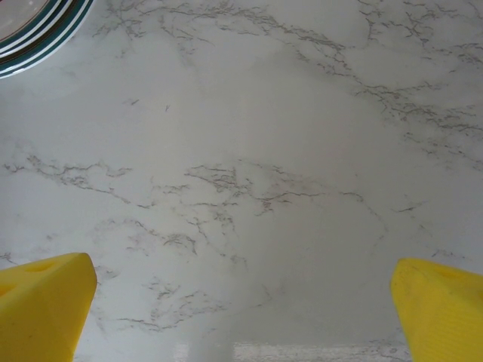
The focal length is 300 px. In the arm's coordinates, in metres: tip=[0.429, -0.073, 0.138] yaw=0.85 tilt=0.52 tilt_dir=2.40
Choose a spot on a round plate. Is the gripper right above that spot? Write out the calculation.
Round plate: pixel (17, 62)
Spot straight below the gripper: (242, 219)
Gap right in the picture ≈ -0.147 m
Gap up in the picture ≈ 0.105 m
Picture right, in the arm's axes = (cos(yaw), sin(yaw)) = (cos(0.85), sin(0.85)) = (0.660, 0.751)
Picture up, in the arm's axes = (-sin(yaw), cos(yaw)) = (-0.751, 0.660)
Move = gap right × picture right + gap up × picture up = -0.147 × (0.660, 0.751) + 0.105 × (-0.751, 0.660) = (-0.176, -0.041) m
Target = tip + move = (0.429, -0.073) + (-0.176, -0.041) = (0.253, -0.114) m
Length of the move = √((-0.176)² + (-0.041)²) = 0.181 m
Lined up (within 0.02 m)? 0.181 ≥ 0.02, so no
